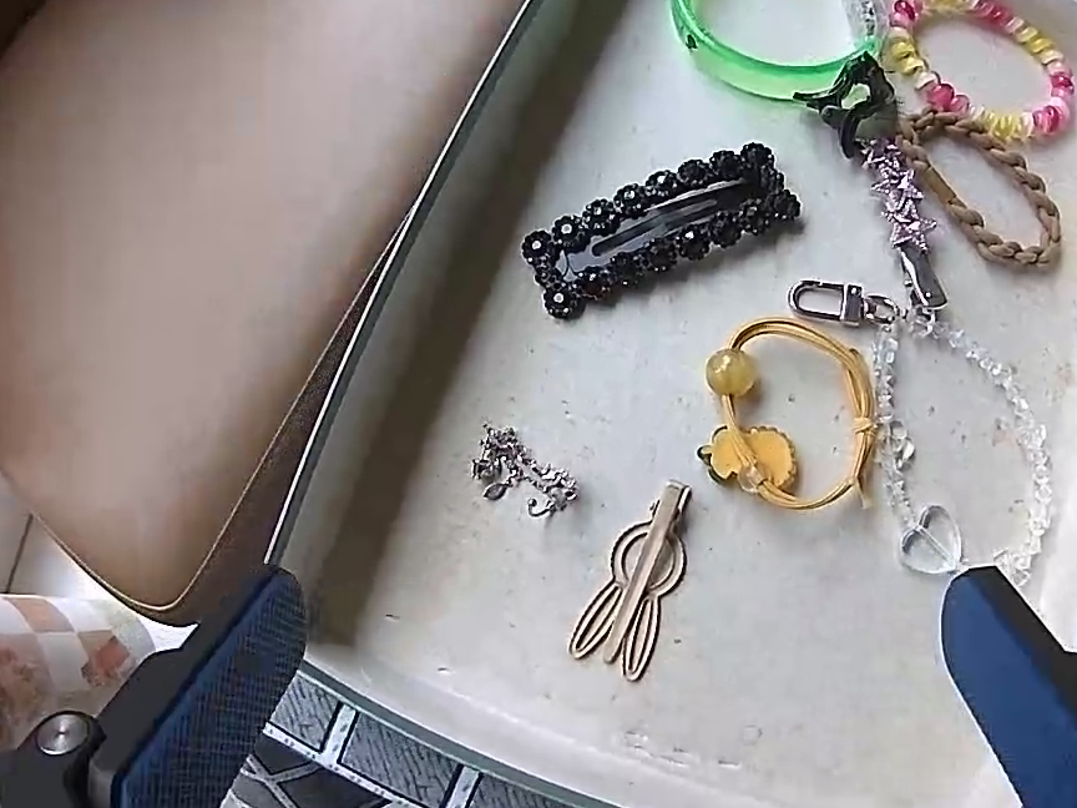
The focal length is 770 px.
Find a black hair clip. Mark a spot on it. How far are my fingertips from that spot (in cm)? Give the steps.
Where the fingertips would meet: pixel (622, 552), depth: about 13.1 cm
Black hair clip: pixel (701, 203), depth: about 22.3 cm
Ahead = object depth - fingertip depth = 22.3 - 13.1 = 9.2 cm
Right of the fingertips: about 2.3 cm
Down from the fingertips: about -7.8 cm
Straight-line distance = sqrt(ahead^2 + right^2 + down^2) = sqrt(9.2^2 + 2.3^2 + (-7.8)^2) = 12.3 cm
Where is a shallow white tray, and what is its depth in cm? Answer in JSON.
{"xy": [798, 721], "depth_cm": 19.2}
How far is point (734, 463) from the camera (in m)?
0.204
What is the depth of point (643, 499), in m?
0.209
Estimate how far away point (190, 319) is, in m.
0.359
